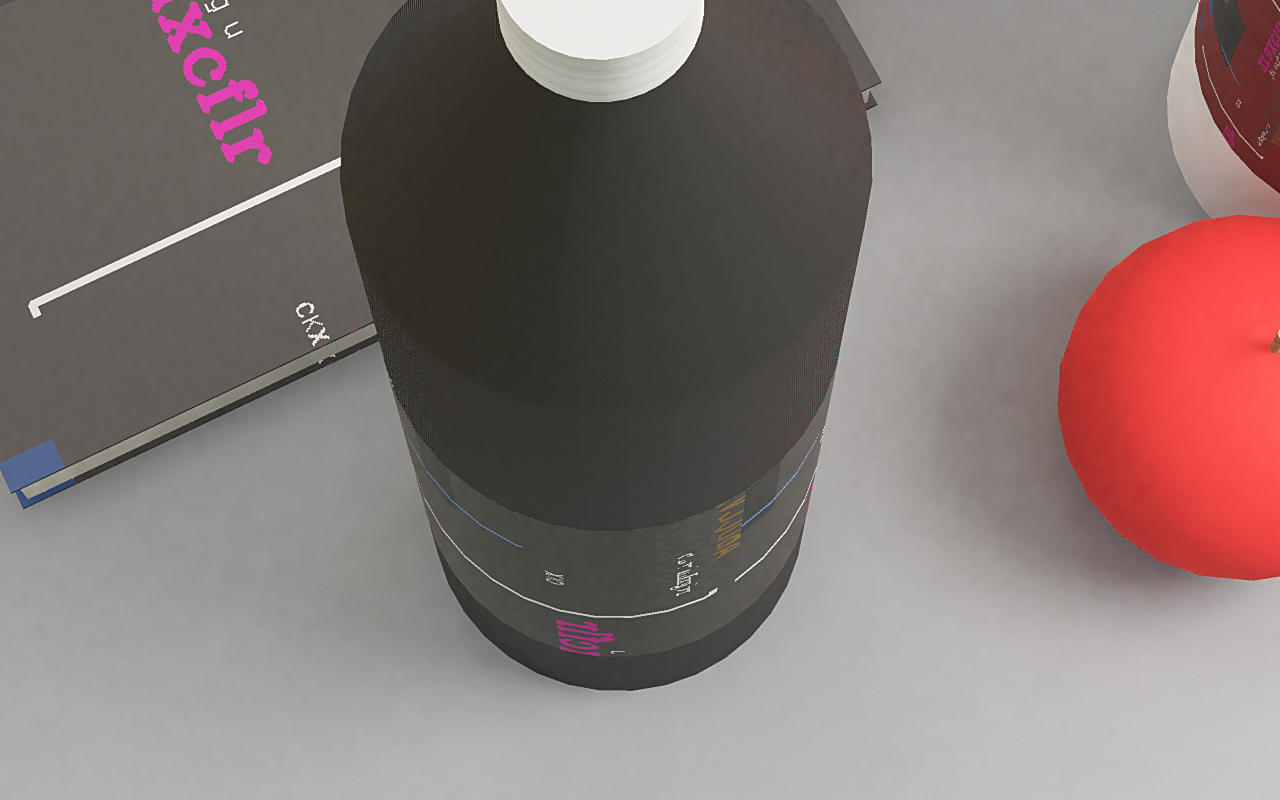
the surface at (334, 223) range from camera:
73.8 centimetres.
camera depth of the bottle at (610, 307):
48.2 centimetres.
the surface at (817, 420)/the surface at (473, 198) closer to camera:
The surface at (473, 198).
closer: the surface at (385, 128) or the surface at (301, 257):
The surface at (385, 128).
